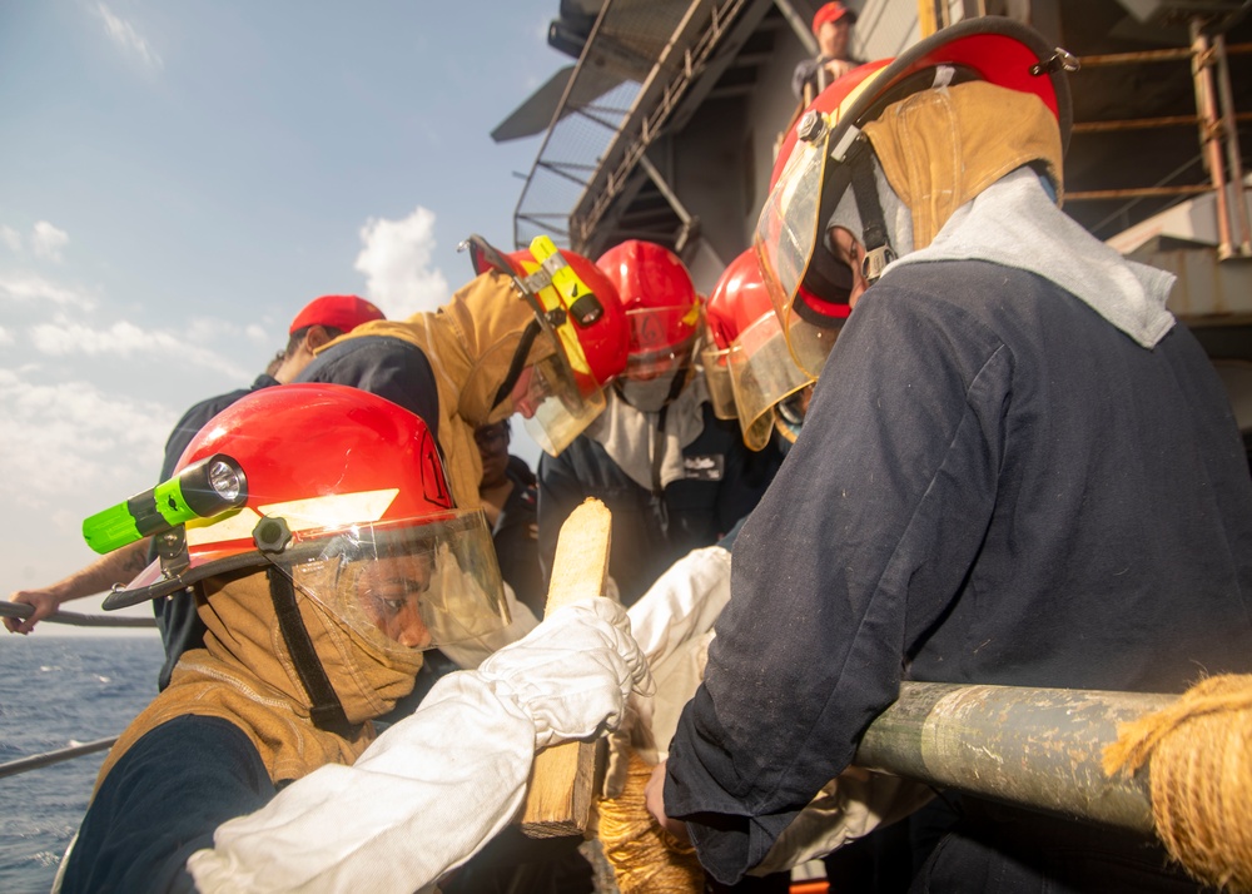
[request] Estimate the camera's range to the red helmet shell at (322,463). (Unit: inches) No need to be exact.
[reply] 32 inches or so.
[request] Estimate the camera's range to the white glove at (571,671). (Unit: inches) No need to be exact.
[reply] 27 inches or so.
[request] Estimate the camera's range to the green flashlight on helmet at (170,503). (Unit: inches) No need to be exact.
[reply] 29 inches or so.
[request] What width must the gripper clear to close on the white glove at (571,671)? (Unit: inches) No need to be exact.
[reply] About 4 inches, judging by the image.
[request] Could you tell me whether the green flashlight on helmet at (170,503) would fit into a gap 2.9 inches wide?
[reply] Yes.
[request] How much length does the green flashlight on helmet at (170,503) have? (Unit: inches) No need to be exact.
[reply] 6 inches end to end.
